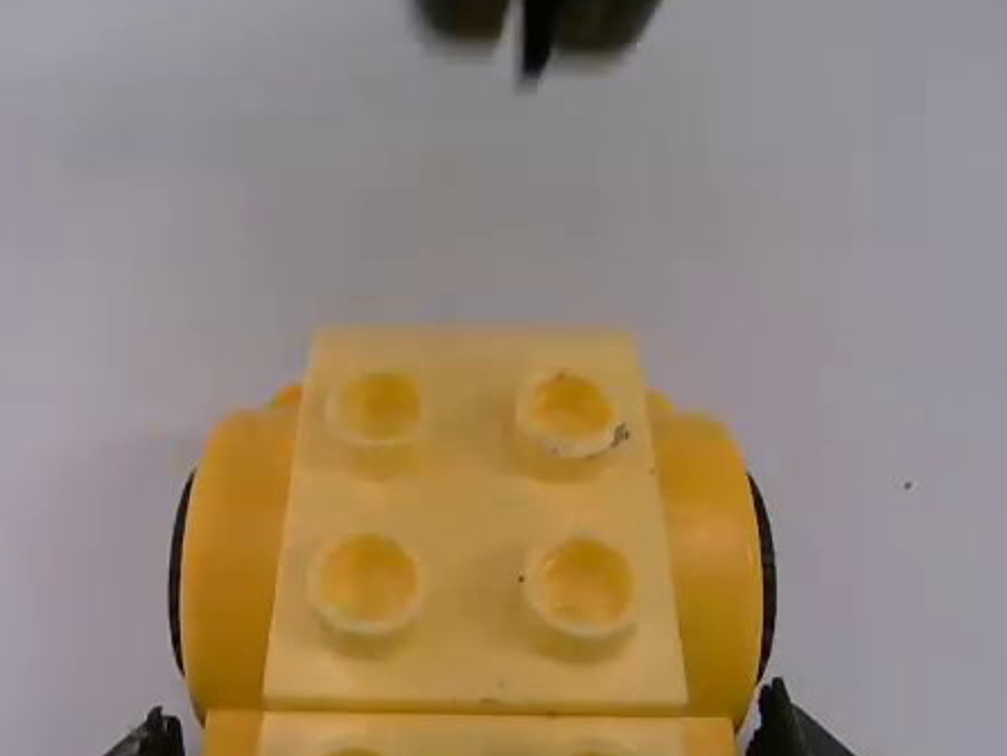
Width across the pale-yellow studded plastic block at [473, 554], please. Maybe 3.2 centimeters.
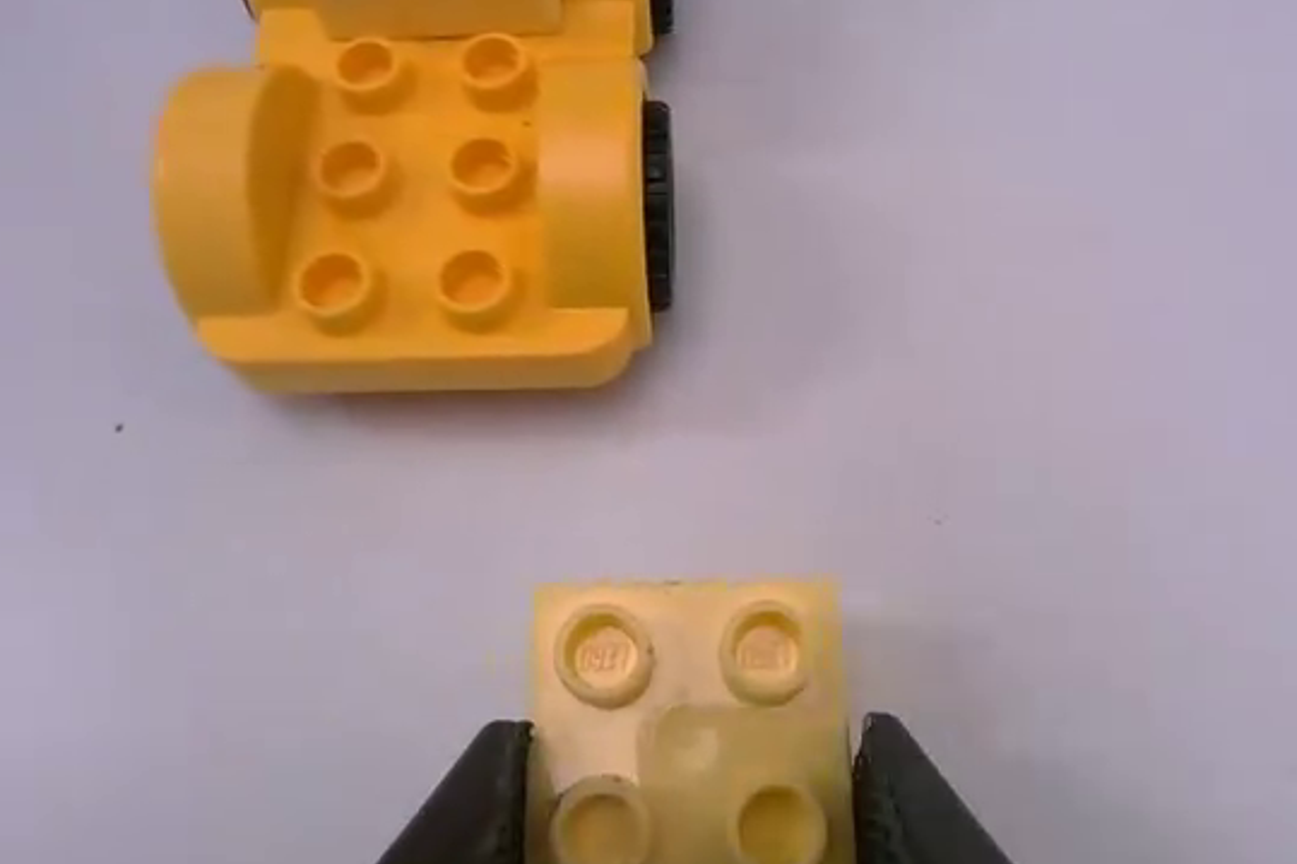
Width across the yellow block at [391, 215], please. Maybe 5.4 centimeters.
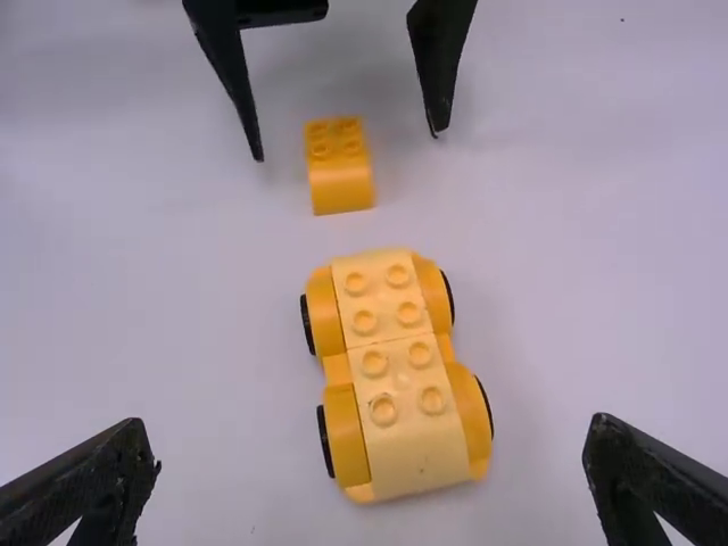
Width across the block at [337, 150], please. Maybe 3.2 centimeters.
